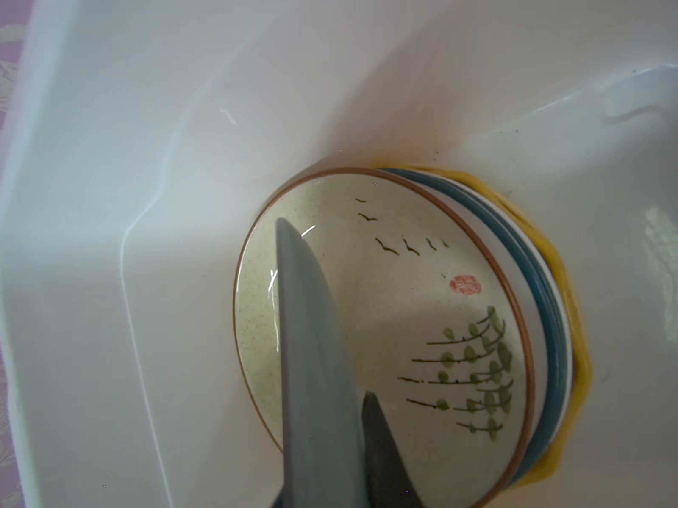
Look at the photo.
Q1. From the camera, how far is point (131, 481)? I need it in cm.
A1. 16.0 cm or so.

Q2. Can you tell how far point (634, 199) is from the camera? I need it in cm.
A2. Point (634, 199) sits about 13.7 cm away.

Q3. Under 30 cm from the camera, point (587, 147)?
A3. yep

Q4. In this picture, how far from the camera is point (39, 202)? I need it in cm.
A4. It's about 11.2 cm away.

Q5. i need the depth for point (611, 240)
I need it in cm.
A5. Its depth is about 14.4 cm.

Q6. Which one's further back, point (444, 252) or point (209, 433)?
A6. That would be point (209, 433).

